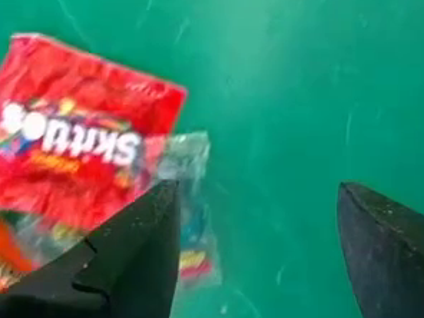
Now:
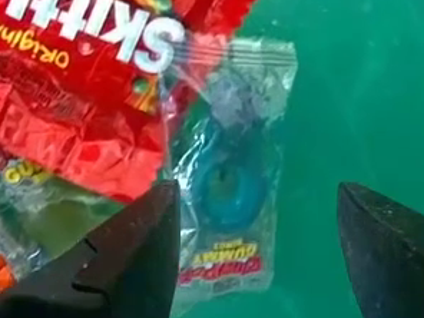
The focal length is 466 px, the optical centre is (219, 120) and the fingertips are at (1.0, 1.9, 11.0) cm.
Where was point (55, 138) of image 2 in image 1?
[77, 209]
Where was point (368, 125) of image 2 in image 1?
[262, 172]
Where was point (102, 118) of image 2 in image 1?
[101, 194]
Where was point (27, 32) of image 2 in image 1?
[54, 156]
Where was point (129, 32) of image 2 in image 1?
[109, 145]
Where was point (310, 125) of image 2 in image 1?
[224, 178]
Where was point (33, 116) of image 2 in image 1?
[64, 199]
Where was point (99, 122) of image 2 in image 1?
[100, 196]
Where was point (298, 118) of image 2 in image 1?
[216, 175]
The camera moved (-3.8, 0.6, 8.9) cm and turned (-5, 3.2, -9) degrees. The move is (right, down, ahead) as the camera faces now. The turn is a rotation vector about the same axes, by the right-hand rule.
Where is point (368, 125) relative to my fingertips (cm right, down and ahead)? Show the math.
Match in image 1: (262, 172)
Lens distortion: small
With the camera's turn undone = (262, 172) rotated by (5, -3.2, 9) degrees = (230, 135)
Disparity in x = 230 − 368 = -138 px
Pixels from centre = 230 − 219 = 11 px
Depth = (focal length × move right − pixels from centre × move ahead) ÷ disparity = (466 × (-3.8) − 11 × 8.9) ÷ (-138) = (-1770.8 − 97.9) ÷ (-138) = -1868.7 ÷ (-138) = 13.5 cm
Right of the camera = (x − centre x) × depth ÷ focal length = (368 − 219) × 13.5 ÷ 466 = 4.3 cm
Down from the camera = (y − centre y) × depth ÷ focal length = (125 − 120) × 13.5 ÷ 466 = 0.1 cm
Offset = (right, down, depth) − fingertips = (4.3, 0.1, 13.5) − (1.0, 1.9, 11.0) = (3.3, -1.8, 2.5) cm
Between the fingers? no
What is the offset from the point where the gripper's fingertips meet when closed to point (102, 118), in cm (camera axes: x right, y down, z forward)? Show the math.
Match in image 1: (101, 194)
Lens distortion: small
With the camera's turn undone = (101, 194) rotated by (5, -3.2, 9) degrees = (67, 132)
Disparity in x = 67 − 102 = -35 px
Pixels from centre = 67 − 219 = -152 px
Depth = (focal length × move right − pixels from centre × move ahead) ÷ disparity = (466 × (-3.8) − (-152) × 8.9) ÷ (-35) = (-1770.8 − (-1352.8)) ÷ (-35) = -418 ÷ (-35) = 11.9 cm
Right of the camera = (x − centre x) × depth ÷ focal length = (102 − 219) × 11.9 ÷ 466 = -3.0 cm
Down from the camera = (y − centre y) × depth ÷ focal length = (118 − 120) × 11.9 ÷ 466 = -0.1 cm
Offset = (right, down, depth) − fingertips = (-3.0, -0.1, 11.9) − (1.0, 1.9, 11.0) = (-4.0, -2.0, 0.9) cm
Between the fingers? no
